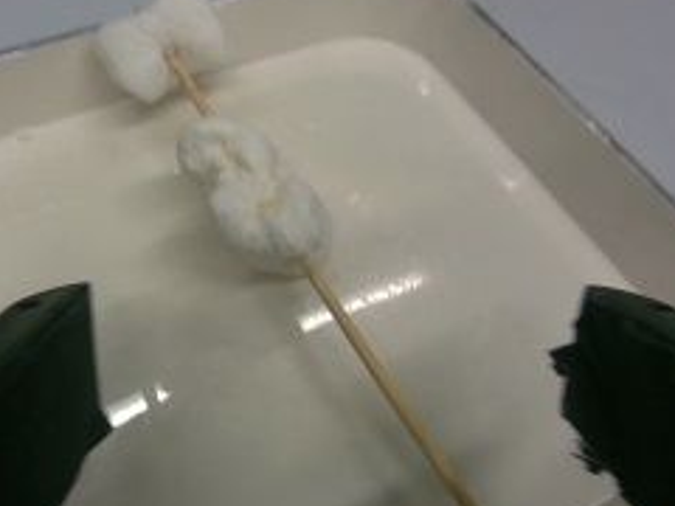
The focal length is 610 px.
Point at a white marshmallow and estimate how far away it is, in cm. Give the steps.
Location: (172, 26)
Endpoints: (111, 74), (215, 12)
Apparent span = sqrt((215 - 111)**2 + (74 - 12)**2) = 121 px
Real span ~ 2.9 cm
Depth = focal length * real span / apparent span = 610 * 2.9 / 121 = 14.6 cm
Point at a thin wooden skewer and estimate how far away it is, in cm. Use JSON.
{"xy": [381, 375], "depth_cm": 11.5}
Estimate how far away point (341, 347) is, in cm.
12.7
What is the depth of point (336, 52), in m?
0.169
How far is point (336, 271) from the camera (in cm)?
13.6
